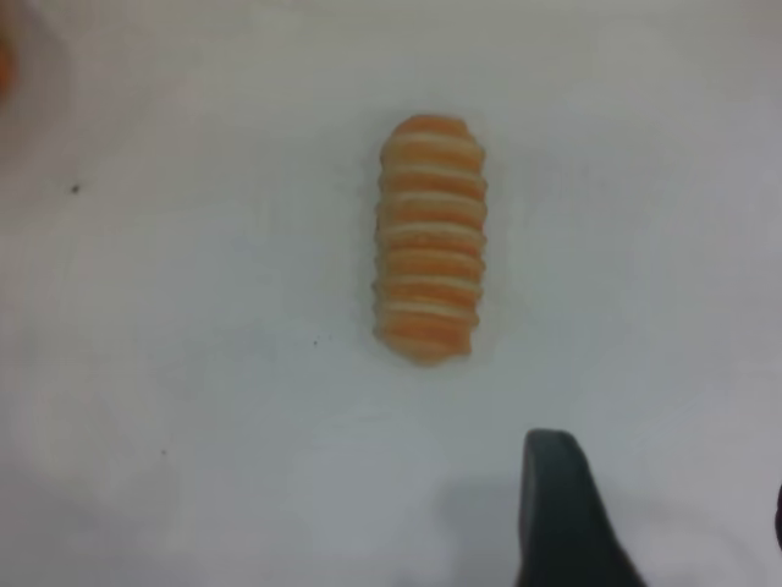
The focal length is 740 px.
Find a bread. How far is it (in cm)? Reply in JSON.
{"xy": [427, 239], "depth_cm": 40.5}
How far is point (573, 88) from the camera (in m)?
0.472
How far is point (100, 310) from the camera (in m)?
0.436
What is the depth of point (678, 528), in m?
0.405
